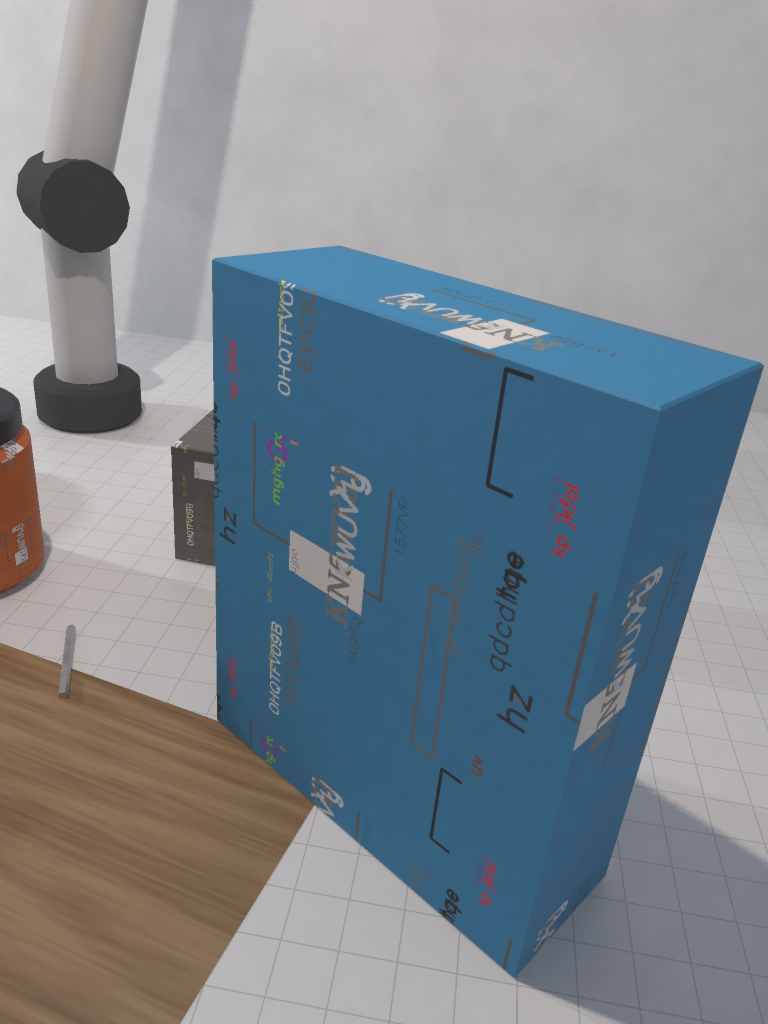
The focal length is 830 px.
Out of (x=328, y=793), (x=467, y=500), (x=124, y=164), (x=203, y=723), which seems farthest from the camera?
(x=124, y=164)

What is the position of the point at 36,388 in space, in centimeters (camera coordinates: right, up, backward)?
(-26.3, 9.3, -62.7)

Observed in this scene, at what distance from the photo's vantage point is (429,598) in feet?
0.824

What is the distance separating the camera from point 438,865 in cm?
28.7

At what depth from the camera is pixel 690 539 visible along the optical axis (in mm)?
232

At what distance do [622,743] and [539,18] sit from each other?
2.126 feet

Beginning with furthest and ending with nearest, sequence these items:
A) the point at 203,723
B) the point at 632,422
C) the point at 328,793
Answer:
the point at 203,723, the point at 328,793, the point at 632,422

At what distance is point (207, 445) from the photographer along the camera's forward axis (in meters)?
0.457

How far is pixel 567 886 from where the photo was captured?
28.0 cm

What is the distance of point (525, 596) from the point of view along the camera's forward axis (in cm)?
22.4

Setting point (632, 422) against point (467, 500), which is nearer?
point (632, 422)

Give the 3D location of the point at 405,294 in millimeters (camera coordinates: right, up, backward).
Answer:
(7, 67, -254)

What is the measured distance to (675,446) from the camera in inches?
7.74

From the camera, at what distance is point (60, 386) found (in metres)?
0.620

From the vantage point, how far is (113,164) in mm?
580

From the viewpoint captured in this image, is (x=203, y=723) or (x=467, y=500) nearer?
(x=467, y=500)

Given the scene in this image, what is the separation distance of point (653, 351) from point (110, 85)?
479mm

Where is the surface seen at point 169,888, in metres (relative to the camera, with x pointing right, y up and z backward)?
(-0.076, -0.134, -0.295)

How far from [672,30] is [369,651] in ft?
2.112

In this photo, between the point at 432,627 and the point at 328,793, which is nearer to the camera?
the point at 432,627

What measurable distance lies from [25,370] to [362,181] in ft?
1.152

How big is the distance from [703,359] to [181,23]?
2.278 ft

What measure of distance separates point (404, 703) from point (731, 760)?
190mm
